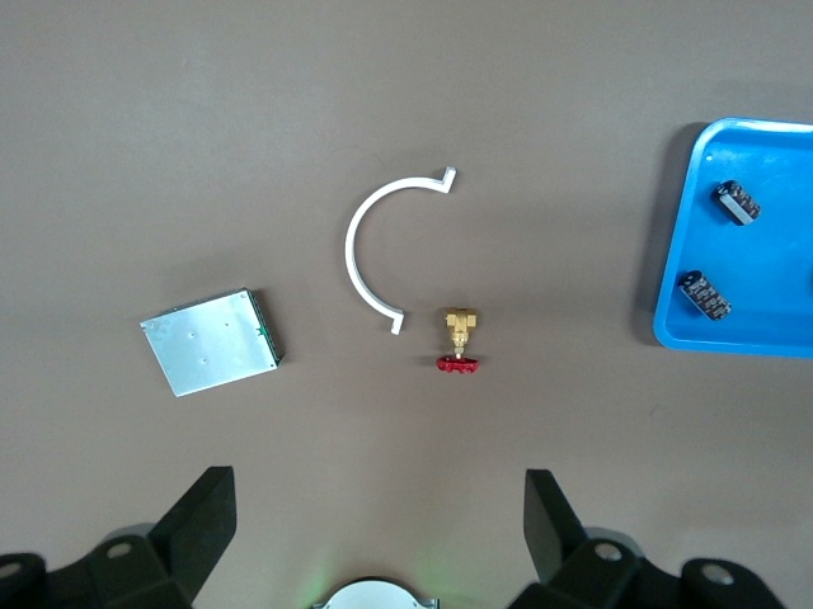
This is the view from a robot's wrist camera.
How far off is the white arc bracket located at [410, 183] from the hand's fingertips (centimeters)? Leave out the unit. 42.0
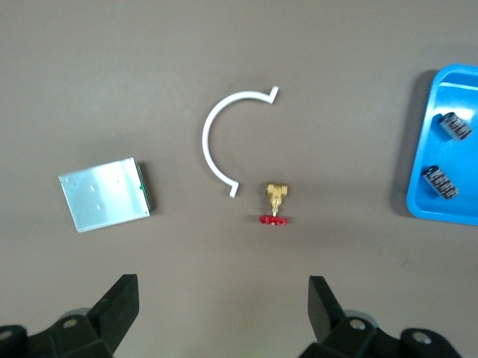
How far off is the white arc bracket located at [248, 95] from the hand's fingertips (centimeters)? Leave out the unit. 37.2
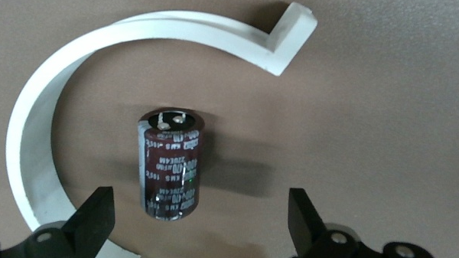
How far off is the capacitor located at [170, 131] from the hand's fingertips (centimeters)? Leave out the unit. 6.0
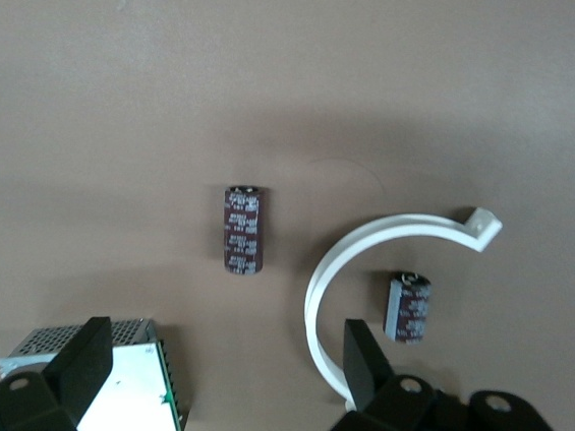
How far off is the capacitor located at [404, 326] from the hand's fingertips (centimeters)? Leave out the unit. 18.1
